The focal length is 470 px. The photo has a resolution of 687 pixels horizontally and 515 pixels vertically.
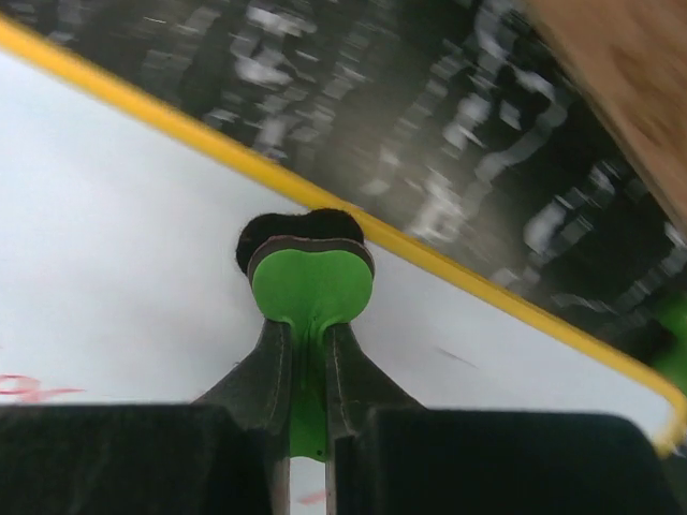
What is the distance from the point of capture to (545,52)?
0.251 m

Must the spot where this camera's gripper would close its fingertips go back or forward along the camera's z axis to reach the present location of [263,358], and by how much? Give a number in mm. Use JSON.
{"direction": "back", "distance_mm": 47}

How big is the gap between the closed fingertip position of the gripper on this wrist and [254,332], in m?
0.015

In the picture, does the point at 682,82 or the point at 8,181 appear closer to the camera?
the point at 8,181

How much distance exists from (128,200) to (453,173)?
0.183m

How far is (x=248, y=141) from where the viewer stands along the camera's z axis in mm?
264

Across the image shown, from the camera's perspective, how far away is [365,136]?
0.856 ft

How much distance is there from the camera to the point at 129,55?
0.861 ft

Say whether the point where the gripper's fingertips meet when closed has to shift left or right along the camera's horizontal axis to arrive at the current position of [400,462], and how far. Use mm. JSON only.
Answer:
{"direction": "right", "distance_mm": 20}

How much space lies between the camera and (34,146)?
11.5 cm

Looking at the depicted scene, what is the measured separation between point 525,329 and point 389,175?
0.125 metres

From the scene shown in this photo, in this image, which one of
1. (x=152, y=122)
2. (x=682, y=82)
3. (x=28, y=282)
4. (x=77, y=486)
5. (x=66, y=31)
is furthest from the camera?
(x=66, y=31)

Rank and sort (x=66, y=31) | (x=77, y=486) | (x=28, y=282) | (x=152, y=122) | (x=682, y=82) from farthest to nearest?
(x=66, y=31), (x=682, y=82), (x=28, y=282), (x=152, y=122), (x=77, y=486)

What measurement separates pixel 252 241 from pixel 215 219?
0.012 m

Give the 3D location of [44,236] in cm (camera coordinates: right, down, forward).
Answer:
(-8.7, -0.6, 12.9)

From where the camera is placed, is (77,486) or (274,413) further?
(274,413)

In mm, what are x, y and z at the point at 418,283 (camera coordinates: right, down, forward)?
(24, 9, 153)

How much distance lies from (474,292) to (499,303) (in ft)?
0.035

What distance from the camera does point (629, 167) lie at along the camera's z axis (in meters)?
0.256

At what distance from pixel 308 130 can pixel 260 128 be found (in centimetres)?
2.8

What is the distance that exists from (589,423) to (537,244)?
24.5 cm

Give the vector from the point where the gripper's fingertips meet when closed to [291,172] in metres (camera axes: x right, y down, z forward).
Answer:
(-0.014, -0.068, 0.116)

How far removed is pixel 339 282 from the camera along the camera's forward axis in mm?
124

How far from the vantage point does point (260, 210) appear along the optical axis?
13.2cm

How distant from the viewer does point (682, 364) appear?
0.805ft

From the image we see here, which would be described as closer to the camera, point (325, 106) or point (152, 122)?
point (152, 122)

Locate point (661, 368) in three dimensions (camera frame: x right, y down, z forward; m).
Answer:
(0.166, 0.058, 0.250)
